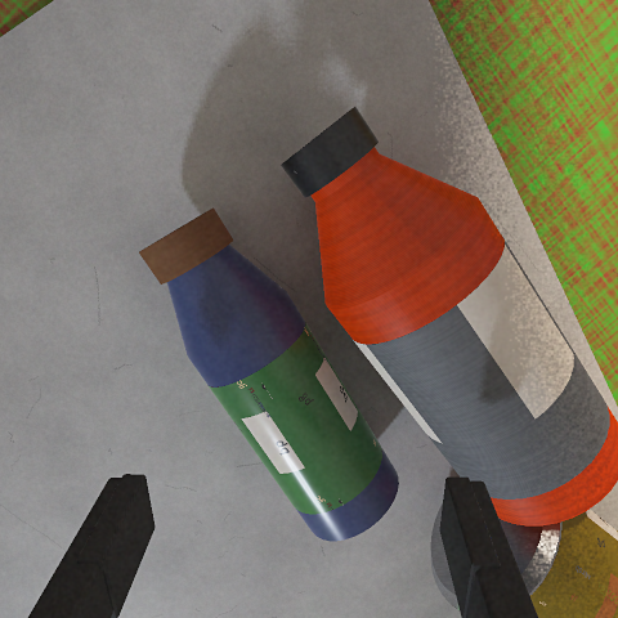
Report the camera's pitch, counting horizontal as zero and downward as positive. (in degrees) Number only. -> 74
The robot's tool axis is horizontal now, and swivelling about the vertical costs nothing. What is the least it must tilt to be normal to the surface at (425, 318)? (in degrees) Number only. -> 74
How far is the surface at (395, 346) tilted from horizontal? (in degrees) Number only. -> 41
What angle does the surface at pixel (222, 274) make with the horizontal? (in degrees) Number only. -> 35
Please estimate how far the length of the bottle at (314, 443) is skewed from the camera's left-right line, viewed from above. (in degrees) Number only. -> 60
